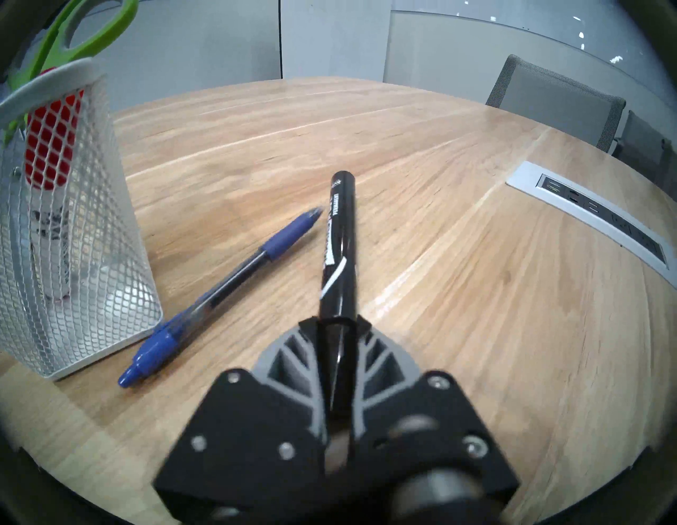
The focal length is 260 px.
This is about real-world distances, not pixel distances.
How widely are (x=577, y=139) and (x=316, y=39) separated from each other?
6.348 feet

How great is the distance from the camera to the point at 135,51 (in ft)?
3.89

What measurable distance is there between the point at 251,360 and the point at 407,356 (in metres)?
0.07

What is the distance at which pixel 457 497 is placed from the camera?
39mm

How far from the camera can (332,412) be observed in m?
0.09

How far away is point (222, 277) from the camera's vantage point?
142 millimetres

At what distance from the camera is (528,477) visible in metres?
0.07

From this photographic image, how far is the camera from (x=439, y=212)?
0.20m

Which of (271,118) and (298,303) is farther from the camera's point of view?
(271,118)

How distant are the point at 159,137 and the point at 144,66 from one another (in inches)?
65.93

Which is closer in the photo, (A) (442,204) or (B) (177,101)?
(A) (442,204)

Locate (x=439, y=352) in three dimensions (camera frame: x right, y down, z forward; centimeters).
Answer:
(4.8, 4.5, 11.4)

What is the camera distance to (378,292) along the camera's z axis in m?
0.14

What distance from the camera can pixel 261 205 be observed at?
0.20m

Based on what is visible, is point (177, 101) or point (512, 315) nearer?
point (512, 315)

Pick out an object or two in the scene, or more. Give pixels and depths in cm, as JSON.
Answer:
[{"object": "wooden table", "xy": [440, 256], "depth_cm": 16.4}, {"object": "slim blue pen", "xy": [219, 290], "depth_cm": 12.4}, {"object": "black marker", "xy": [338, 242], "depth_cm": 14.6}]

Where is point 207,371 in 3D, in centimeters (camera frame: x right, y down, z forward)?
(-5.4, 4.9, 10.2)

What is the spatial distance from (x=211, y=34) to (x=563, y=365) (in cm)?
224.0
